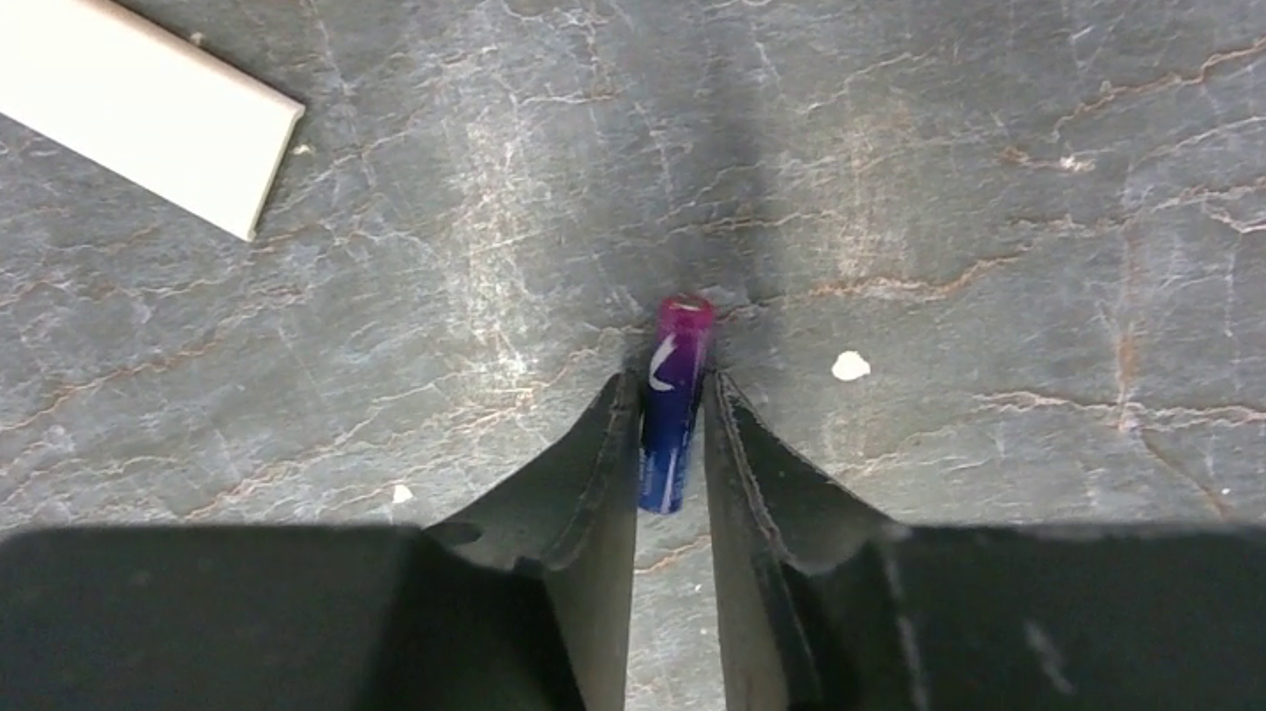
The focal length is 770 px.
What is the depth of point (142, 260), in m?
0.15
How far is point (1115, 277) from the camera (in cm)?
14.4
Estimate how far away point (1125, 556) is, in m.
0.03
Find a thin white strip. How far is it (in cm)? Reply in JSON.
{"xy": [46, 52], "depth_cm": 13.6}
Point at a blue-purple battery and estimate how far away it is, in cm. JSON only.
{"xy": [685, 316], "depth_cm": 14.7}
